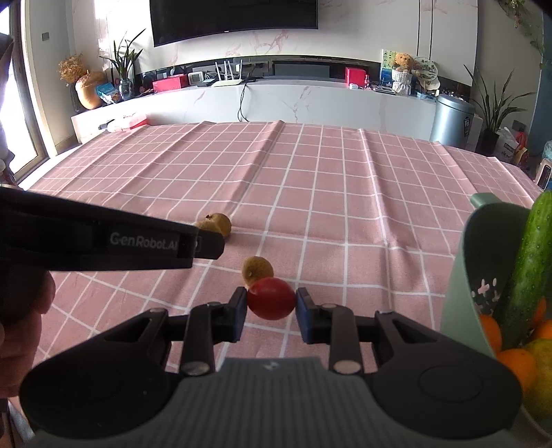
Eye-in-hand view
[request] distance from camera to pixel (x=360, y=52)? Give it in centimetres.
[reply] 133.4
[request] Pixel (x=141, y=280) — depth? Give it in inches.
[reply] 8.0
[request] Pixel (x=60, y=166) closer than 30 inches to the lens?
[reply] yes
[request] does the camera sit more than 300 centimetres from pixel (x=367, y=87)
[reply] no
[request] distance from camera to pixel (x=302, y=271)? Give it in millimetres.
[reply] 209
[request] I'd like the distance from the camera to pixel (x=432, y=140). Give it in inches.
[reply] 50.1
